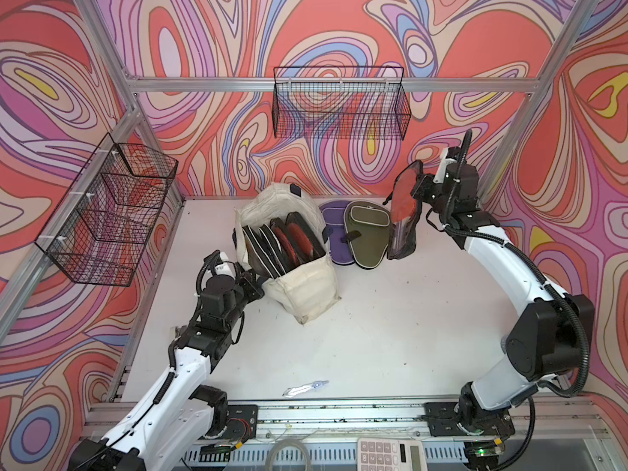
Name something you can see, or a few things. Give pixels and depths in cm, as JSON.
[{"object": "small foil wrapper", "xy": [293, 391], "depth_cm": 79.3}]
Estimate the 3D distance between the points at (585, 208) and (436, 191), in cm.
39.4
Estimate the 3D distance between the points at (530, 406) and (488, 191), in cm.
76.5
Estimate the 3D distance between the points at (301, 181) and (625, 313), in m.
0.974
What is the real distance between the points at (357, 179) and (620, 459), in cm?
101.8
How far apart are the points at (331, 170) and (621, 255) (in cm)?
83.1
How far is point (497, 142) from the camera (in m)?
1.086
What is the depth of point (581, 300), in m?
0.458
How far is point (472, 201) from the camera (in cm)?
64.9
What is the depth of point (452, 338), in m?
0.916
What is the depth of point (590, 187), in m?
0.757
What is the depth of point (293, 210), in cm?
98.4
